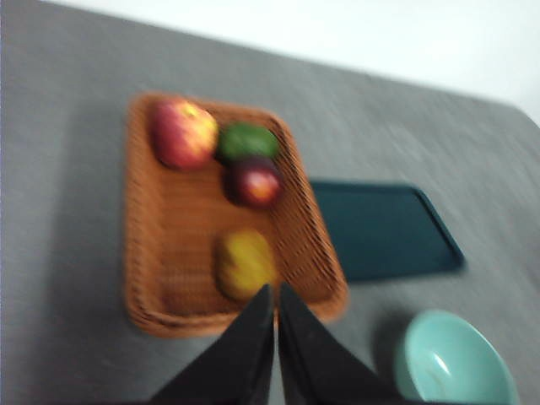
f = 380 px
Query: If the end effector should aim straight at the teal-green bowl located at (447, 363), what in-plane move is needed, in cm? Format: JSON Use signs: + is right and down.
Result: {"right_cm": 18.8, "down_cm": 24.4}
Query: If the end effector should aim straight at the red-and-yellow apple located at (184, 130), what in-plane move is needed, in cm? Format: JSON Use signs: + is right and down.
Result: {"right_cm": -9.9, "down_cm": 0.0}
Query: Is the green fruit located at (242, 139) on the left or right of the gripper as seen in the photo? Format: JSON
Result: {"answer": "left"}
Query: If the end effector travels 20cm straight along where it's pointed, does it stop short of the red-and-yellow apple located at (184, 130)? Format: JSON
Result: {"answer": true}
